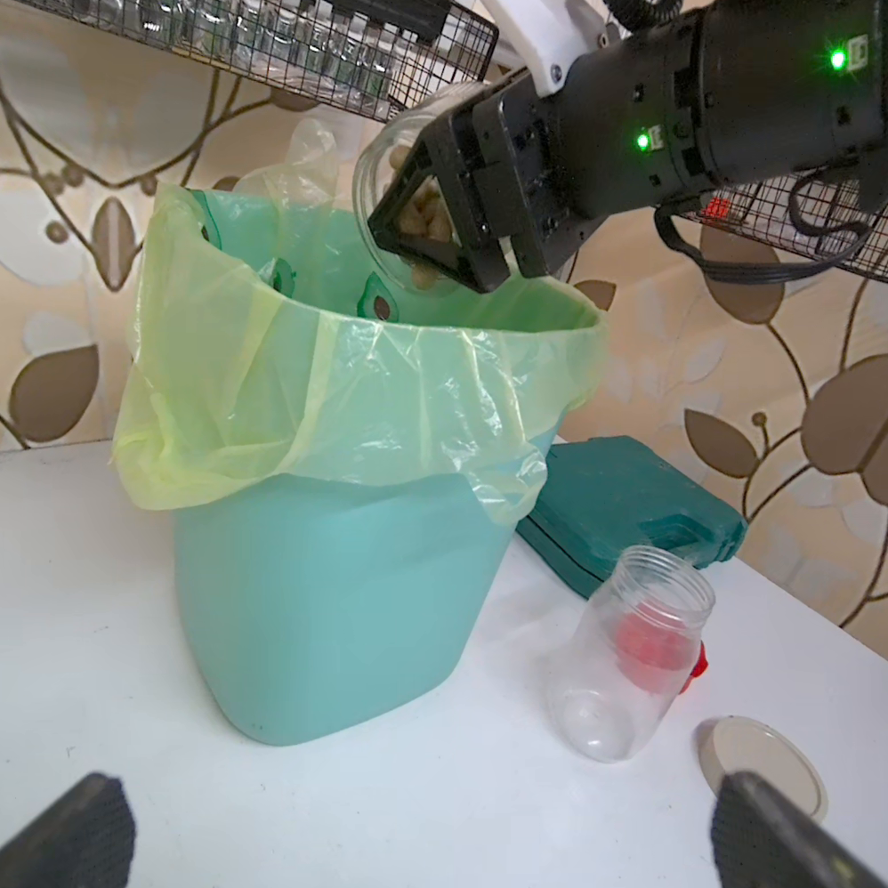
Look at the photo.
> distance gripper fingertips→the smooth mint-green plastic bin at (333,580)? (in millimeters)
201
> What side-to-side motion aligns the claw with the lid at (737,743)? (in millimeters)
228 to the right
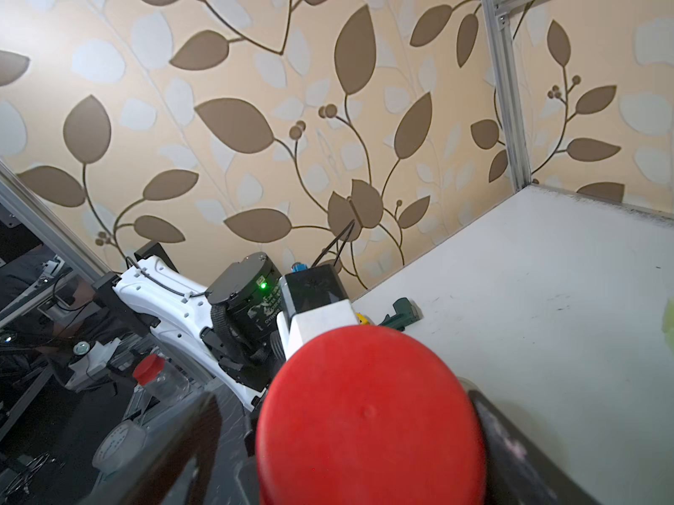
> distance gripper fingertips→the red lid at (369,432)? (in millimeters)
25
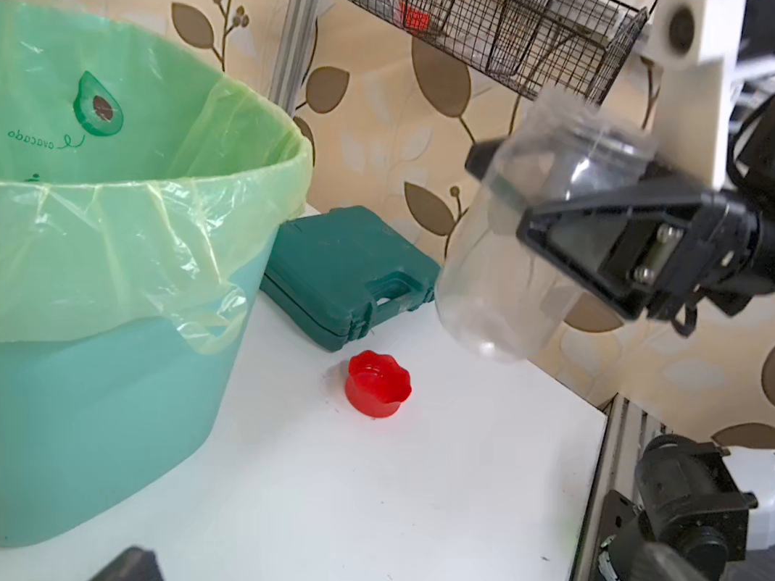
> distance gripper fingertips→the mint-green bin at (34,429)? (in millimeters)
242
